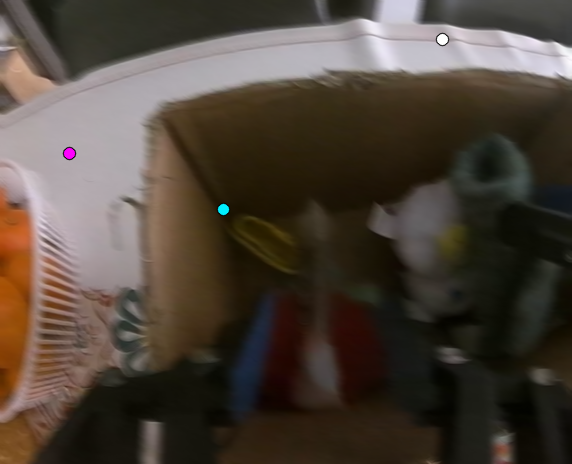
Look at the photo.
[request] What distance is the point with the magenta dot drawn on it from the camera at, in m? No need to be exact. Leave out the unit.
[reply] 0.31
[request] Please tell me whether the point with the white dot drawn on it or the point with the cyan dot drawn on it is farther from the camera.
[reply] point with the white dot drawn on it
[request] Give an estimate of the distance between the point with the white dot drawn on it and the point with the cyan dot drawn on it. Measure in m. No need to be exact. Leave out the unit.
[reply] 0.35
